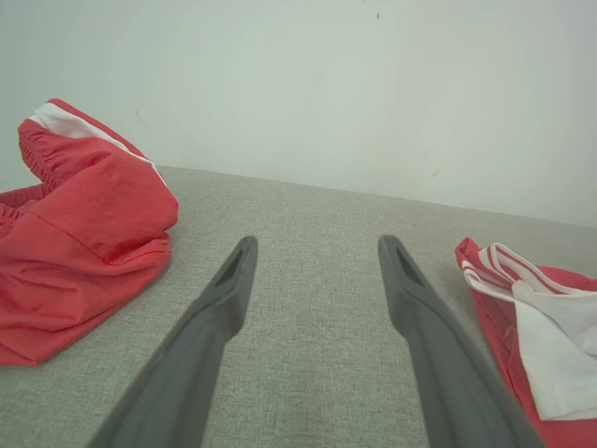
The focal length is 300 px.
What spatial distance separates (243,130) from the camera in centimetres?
57.5

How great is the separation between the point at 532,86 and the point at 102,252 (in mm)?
679

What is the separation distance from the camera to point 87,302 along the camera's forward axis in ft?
0.63

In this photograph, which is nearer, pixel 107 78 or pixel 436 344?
pixel 436 344

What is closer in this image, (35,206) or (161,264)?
(35,206)

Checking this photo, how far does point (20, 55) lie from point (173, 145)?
0.30 metres

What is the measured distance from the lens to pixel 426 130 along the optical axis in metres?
0.56

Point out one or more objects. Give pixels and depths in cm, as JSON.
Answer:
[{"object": "garment", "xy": [575, 312], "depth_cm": 17.9}]

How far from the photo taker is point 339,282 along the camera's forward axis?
0.25 meters

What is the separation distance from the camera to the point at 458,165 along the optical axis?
0.58 m

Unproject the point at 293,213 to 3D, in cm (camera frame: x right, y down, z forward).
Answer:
(-0.5, -1.2, 34.9)

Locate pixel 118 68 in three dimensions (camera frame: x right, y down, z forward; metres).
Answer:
(-0.314, -0.271, 0.538)

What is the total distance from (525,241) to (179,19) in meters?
0.62

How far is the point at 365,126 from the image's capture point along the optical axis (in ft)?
1.83

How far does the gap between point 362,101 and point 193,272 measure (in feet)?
1.44

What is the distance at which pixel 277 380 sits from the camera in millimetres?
180

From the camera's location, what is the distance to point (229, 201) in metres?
0.36

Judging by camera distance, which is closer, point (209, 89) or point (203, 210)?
point (203, 210)
